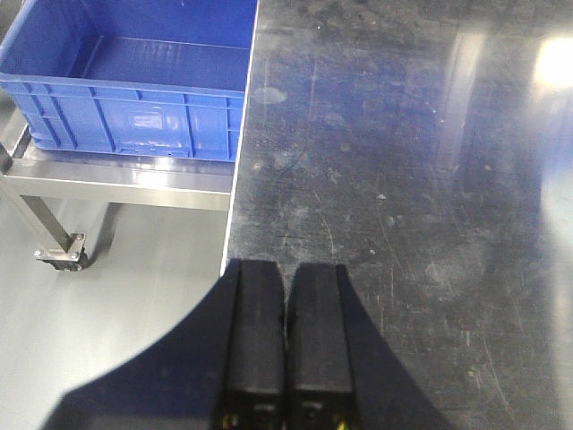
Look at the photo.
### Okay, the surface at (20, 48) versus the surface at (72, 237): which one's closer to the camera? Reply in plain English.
Closer: the surface at (20, 48)

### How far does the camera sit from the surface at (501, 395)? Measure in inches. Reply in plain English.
It's about 8.8 inches away.

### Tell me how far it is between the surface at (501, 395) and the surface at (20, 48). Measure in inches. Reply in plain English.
~31.1 inches

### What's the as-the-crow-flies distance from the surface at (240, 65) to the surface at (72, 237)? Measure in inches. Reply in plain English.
21.7 inches

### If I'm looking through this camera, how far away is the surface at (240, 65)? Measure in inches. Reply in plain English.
I'd estimate 37.6 inches.

